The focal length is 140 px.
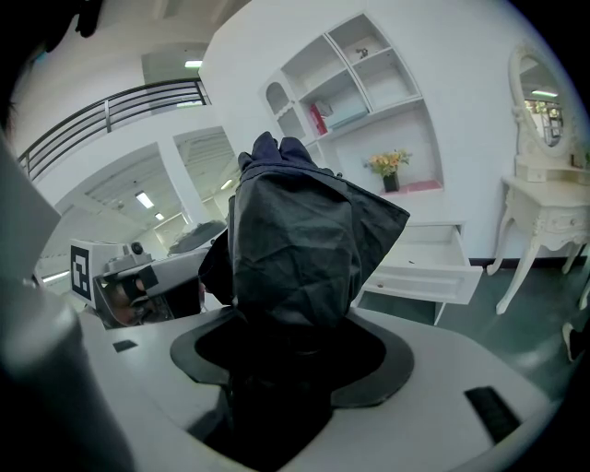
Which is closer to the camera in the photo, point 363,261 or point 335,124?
point 363,261

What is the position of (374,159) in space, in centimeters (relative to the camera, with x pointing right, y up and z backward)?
(43.7, 42.2, -64.7)

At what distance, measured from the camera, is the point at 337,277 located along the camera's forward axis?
7.9cm

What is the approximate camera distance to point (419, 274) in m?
0.305

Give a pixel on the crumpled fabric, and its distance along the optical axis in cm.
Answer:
[296, 241], 7.7 cm

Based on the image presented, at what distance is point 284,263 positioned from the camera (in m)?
0.076

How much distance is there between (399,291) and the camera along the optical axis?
1.189 ft

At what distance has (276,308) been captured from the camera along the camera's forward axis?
0.248 ft

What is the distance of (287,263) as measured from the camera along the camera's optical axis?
3.00 inches

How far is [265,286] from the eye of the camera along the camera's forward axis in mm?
75

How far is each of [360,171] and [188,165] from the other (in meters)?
2.846

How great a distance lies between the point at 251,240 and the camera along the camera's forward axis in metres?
0.075

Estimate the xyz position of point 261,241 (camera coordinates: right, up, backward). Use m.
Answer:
(-0.019, -0.002, -0.075)

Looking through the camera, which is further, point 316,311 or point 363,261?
point 363,261

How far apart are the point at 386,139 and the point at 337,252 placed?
3.497 feet

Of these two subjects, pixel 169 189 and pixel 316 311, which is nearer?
pixel 316 311

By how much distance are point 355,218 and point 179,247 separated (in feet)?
3.764

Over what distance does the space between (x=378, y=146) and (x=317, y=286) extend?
1089 mm
